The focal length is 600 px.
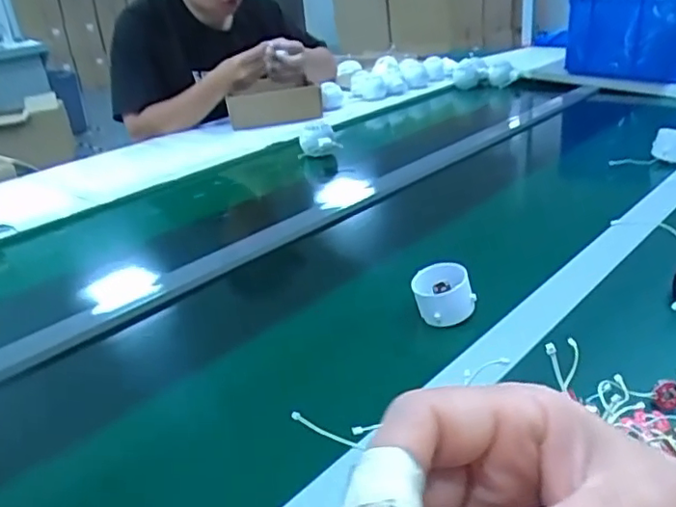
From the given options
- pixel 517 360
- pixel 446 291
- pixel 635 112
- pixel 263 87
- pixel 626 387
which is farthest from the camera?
pixel 263 87

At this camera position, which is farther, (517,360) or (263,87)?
(263,87)

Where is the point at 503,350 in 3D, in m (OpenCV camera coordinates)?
(0.136, 0.079, 0.491)

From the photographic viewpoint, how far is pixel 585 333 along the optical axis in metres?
0.506

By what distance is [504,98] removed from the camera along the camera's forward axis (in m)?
1.520

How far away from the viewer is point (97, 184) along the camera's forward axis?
1258mm

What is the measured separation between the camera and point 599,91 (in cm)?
135.0

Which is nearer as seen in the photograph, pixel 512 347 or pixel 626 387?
pixel 626 387

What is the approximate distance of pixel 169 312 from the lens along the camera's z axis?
61.9cm

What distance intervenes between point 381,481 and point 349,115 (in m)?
1.450

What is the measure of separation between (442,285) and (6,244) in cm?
64.6

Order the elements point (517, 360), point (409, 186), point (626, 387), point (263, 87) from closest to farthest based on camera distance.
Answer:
1. point (626, 387)
2. point (517, 360)
3. point (409, 186)
4. point (263, 87)

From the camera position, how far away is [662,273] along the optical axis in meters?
0.574

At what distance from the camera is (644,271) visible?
1.922 ft

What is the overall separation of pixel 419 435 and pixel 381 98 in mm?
1437

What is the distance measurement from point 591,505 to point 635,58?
1.421 m

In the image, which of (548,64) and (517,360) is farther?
(548,64)

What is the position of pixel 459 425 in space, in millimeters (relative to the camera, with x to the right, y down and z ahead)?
(30, 42, 147)

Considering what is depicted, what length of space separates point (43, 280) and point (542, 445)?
0.876 meters

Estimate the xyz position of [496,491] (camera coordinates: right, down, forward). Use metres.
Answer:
(0.041, 0.061, 0.155)

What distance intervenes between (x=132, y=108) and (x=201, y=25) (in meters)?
0.292

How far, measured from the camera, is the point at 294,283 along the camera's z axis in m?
0.738

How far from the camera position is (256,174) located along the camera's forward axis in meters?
1.253
